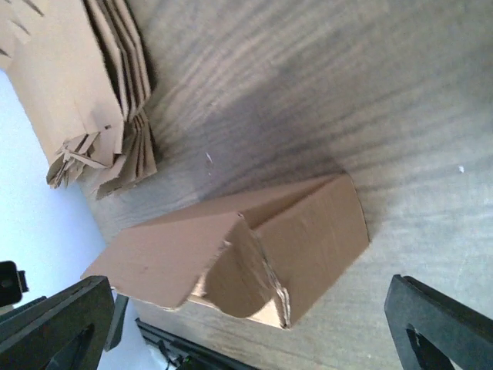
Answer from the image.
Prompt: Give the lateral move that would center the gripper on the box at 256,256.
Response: right: 0.3 cm

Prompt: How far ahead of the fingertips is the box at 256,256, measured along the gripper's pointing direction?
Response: 3.7 cm

